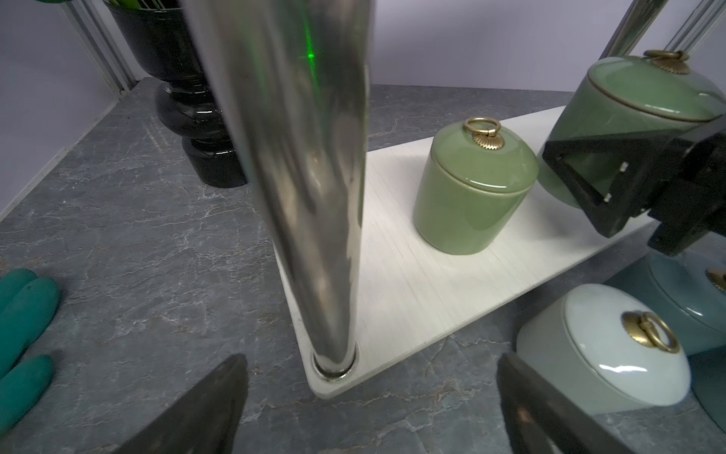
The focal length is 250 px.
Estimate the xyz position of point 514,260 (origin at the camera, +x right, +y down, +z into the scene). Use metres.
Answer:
(0.128, 0.029, 0.220)

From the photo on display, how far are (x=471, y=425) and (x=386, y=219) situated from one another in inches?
6.66

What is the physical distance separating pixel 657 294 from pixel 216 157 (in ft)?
1.453

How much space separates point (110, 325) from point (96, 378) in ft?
0.134

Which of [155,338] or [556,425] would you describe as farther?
[155,338]

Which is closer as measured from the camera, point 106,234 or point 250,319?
point 250,319

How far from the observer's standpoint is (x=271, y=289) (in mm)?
255

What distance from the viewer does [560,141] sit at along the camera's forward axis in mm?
197

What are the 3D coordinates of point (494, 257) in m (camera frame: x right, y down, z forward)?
(0.111, 0.027, 0.220)

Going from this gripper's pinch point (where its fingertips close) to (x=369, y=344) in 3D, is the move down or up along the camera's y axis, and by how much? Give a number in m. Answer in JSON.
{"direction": "down", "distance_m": 0.025}

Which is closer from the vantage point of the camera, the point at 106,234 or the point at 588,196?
the point at 588,196

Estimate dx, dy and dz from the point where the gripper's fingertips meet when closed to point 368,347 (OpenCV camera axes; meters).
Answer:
(0.001, 0.026, 0.073)

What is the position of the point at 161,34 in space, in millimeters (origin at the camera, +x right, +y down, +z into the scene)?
(-173, -150, 214)

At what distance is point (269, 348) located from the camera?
0.732 feet

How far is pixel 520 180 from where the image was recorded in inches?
6.48

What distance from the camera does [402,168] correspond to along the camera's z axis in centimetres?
28.5

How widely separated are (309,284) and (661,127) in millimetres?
222

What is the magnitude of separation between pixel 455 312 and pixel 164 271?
28.1cm

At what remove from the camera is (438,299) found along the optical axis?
19.3 cm

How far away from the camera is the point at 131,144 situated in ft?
1.238

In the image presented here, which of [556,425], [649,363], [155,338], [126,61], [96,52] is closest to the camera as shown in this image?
[556,425]

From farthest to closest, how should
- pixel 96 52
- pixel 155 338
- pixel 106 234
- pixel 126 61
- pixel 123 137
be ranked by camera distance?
pixel 126 61 → pixel 96 52 → pixel 123 137 → pixel 106 234 → pixel 155 338

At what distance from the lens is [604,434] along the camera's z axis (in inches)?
2.34

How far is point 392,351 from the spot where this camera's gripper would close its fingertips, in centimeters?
8.0

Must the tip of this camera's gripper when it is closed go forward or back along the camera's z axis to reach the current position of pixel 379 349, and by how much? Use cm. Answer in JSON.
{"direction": "forward", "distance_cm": 7.3}

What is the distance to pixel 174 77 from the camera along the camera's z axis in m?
0.240

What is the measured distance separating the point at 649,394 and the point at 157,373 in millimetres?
342
